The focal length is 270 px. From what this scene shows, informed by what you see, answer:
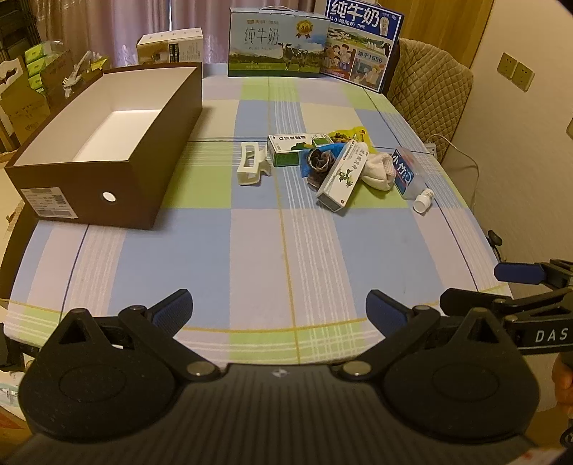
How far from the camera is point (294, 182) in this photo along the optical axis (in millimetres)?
422

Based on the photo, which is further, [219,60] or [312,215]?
[219,60]

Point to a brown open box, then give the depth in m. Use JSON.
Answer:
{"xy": [107, 143], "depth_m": 0.439}

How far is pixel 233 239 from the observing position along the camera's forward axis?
0.34 meters

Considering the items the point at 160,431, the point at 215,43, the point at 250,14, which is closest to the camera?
the point at 160,431

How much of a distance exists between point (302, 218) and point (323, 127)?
0.882 ft

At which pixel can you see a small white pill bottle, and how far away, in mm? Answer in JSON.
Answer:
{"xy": [423, 200], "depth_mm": 398}

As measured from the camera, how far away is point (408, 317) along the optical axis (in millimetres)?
90

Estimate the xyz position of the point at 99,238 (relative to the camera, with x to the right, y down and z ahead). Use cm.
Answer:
(-25.2, 1.8, 31.0)

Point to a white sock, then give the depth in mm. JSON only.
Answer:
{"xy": [376, 172], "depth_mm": 394}

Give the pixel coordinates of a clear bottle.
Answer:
(405, 172)

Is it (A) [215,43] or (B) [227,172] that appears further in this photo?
(A) [215,43]

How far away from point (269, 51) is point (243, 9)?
0.15 m

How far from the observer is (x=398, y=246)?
0.36m

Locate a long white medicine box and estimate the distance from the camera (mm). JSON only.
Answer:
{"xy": [344, 175], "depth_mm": 384}

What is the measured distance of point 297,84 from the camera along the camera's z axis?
672 millimetres

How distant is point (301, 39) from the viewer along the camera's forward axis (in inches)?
23.92

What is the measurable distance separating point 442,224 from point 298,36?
0.60 meters

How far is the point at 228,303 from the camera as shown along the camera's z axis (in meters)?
0.28

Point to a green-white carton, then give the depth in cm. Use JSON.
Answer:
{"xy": [290, 150], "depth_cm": 42.8}

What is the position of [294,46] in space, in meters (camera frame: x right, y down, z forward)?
(0.042, -0.503, 0.623)

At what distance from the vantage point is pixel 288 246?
1.129ft

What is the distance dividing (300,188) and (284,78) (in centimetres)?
46.0
